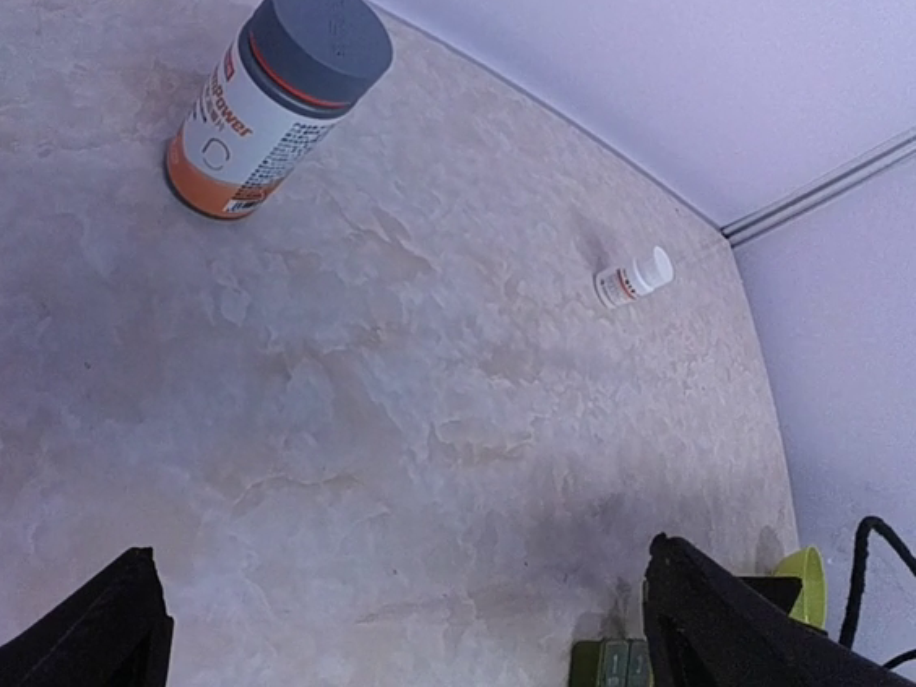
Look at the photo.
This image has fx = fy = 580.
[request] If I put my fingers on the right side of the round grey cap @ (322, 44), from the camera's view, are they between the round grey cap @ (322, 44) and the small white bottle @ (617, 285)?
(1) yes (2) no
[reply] 1
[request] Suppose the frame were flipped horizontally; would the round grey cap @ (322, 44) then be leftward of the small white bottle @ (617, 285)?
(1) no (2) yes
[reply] 1
